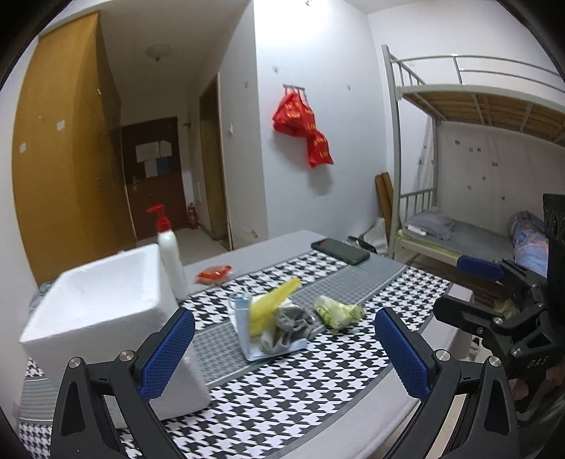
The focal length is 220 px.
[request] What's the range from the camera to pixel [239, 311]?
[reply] 27.0cm
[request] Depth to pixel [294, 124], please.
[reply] 131.9cm
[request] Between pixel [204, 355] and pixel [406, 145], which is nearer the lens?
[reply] pixel [204, 355]
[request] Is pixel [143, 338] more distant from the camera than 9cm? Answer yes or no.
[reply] yes
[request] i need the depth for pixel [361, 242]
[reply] 186.3cm
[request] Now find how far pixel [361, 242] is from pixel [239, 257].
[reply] 150.2cm
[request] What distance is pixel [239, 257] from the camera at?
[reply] 60.1cm
